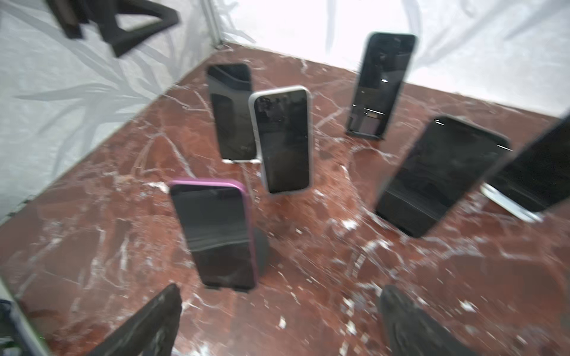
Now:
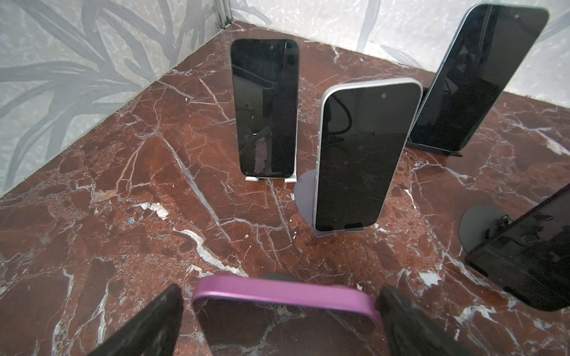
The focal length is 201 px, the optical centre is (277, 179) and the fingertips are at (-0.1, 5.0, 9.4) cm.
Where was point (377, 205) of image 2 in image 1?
[306, 172]
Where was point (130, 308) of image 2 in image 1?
[142, 248]
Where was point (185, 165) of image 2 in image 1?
[181, 155]
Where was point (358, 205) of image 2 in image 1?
[292, 172]
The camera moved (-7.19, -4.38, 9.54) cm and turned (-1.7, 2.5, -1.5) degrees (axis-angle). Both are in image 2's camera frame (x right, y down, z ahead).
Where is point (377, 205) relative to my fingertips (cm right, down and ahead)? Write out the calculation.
Same point in image 1: (306, 172)
Lens distortion: small
Without the rotation = (306, 172) rotated by (1.7, -2.5, 1.5) degrees = (297, 167)
Parallax in x = 297 - 377 = -80 px
Pixels from centre = 297 - 277 = 20 px
Depth = (focal length × move right - pixels from centre × move ahead) / parallax = (201 × (-7.19) - 20 × 9.54) / (-80) = (-1445.19 - 190.8) / (-80) = -1635.99 / (-80) = 20.4 cm
Right of the camera ≈ 10.2 cm
Down from the camera ≈ 2.5 cm
From the fingertips = (right, down, depth) - fingertips = (10.2, 2.5, 20.4) - (-0.1, 5.0, 9.4) = (10.3, -2.5, 11.0) cm
If I closed now, would that point be between the fingertips? no
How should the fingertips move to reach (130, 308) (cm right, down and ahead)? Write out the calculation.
Same point in image 1: (142, 248)
Lens distortion: small
Without the rotation = (142, 248) rotated by (1.7, -2.5, 1.5) degrees = (129, 240)
Parallax in y = 240 - 308 = -68 px
Pixels from centre = 240 - 179 = 61 px
Depth = (focal length × move down - pixels from centre × move ahead) / parallax = (201 × (-4.38) - 61 × 9.54) / (-68) = (-880.38 - 581.94) / (-68) = -1462.32 / (-68) = 21.5 cm
Right of the camera ≈ -15.8 cm
Down from the camera ≈ 13.0 cm
From the fingertips = (right, down, depth) - fingertips = (-15.8, 13.0, 21.5) - (-0.1, 5.0, 9.4) = (-15.7, 8.0, 12.1) cm
If I closed now, would that point be between the fingertips? no
